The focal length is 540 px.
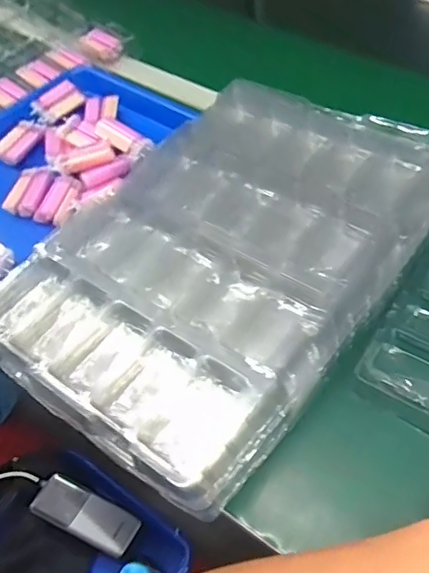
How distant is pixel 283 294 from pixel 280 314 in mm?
19

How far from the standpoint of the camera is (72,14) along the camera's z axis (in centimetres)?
98.5

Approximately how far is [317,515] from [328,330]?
166 mm

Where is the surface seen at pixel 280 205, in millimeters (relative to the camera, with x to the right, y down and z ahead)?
(69, -79, 547)

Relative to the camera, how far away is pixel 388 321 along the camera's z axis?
1.640 feet

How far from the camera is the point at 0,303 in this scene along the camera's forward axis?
54.5 centimetres

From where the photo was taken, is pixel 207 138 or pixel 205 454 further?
pixel 207 138

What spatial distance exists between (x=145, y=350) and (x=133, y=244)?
13.7 cm

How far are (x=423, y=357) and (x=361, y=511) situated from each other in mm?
151

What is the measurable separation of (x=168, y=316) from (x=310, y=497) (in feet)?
0.67

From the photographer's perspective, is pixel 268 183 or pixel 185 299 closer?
pixel 185 299

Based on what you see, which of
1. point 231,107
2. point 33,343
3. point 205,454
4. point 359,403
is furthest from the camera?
point 231,107

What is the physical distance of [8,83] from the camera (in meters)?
0.86

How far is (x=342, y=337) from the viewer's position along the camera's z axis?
458 millimetres

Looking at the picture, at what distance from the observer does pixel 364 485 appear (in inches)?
17.64

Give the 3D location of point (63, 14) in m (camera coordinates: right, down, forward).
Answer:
(-0.232, -0.430, 0.965)

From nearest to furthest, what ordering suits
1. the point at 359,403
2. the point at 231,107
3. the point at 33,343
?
the point at 359,403, the point at 33,343, the point at 231,107

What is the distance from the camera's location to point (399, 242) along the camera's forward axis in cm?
48.3

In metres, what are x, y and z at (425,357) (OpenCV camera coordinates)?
(0.196, 0.066, 0.470)

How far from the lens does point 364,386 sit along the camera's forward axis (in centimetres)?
46.4

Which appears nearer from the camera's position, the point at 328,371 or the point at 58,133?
the point at 328,371

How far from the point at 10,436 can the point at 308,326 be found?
1028mm

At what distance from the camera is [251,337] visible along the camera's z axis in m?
0.47
